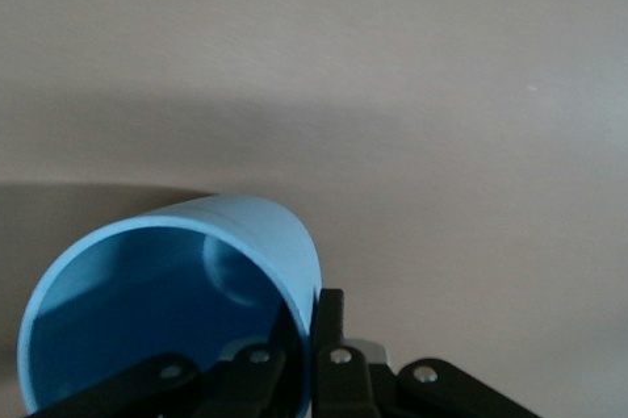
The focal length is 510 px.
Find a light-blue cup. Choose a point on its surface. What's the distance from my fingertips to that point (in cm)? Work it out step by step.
Where the fingertips would meet: pixel (312, 338), depth ≈ 16.4 cm
Light-blue cup: pixel (192, 278), depth ≈ 20.8 cm
Forward = object depth - fingertip depth = 20.8 - 16.4 = 4.4 cm
Right of the fingertips ≈ -5.2 cm
Down from the fingertips ≈ -0.8 cm
Total distance = √(forward² + right² + down²) = √(4.4² + (-5.2)² + (-0.8)²) = 6.9 cm
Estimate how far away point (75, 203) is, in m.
0.20
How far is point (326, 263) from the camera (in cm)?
27.7
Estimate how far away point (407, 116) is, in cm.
29.7
